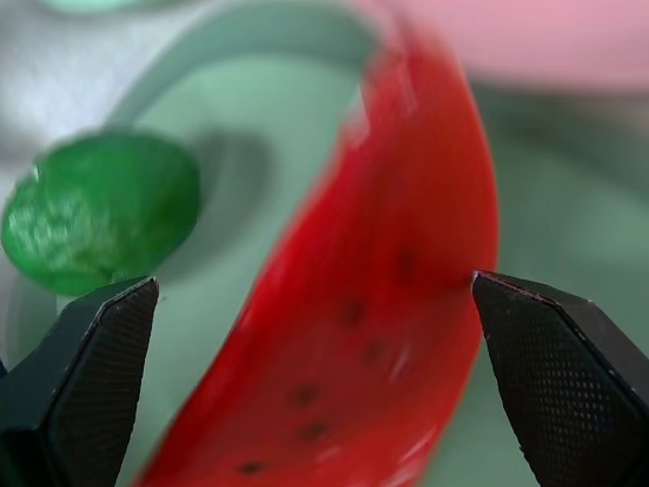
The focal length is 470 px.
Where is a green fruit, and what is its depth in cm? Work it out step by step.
Location: (103, 206)
Edge pixels: (1, 241), (198, 179)
Span in the image = sqrt((198 - 1)^2 + (241 - 179)^2) = 207 px
Physical span: about 6.9 cm
Depth = focal length * physical span / span in the image = 470 * 6.9 / 207 = 15.7 cm
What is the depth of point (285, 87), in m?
0.171
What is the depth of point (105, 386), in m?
0.072
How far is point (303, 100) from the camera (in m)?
0.168
